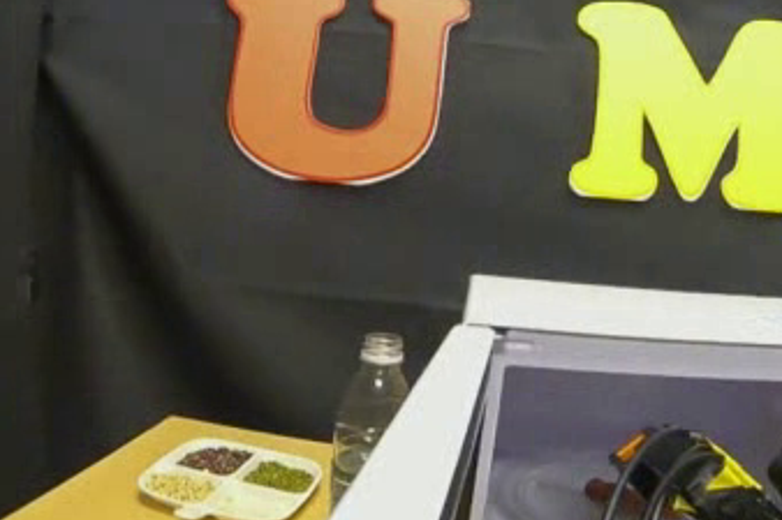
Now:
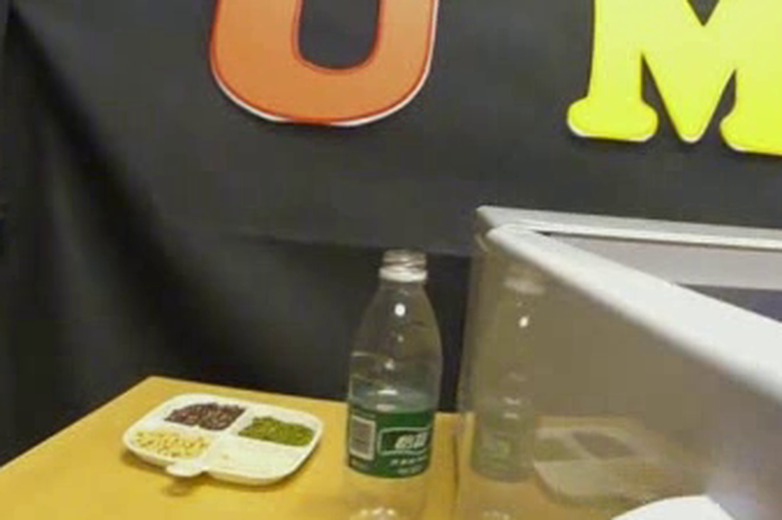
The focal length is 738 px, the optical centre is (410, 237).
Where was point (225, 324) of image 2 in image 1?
[241, 370]
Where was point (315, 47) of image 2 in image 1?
[328, 108]
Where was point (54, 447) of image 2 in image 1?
[74, 487]
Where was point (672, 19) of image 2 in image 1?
[675, 77]
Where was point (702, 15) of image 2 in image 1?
[706, 72]
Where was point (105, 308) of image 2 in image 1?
[130, 353]
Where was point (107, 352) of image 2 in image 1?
[132, 394]
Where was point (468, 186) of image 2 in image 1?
[471, 245]
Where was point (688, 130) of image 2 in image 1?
[688, 189]
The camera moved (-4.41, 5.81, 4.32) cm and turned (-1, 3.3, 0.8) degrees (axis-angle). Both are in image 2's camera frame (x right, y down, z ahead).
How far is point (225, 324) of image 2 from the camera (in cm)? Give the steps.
Same point in image 1: (241, 370)
Lens distortion: too large to triangulate
Depth by eye ≈ 84.0 cm
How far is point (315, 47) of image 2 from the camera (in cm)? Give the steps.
Same point in image 1: (328, 108)
Lens distortion: too large to triangulate
Depth by eye ≈ 84.4 cm
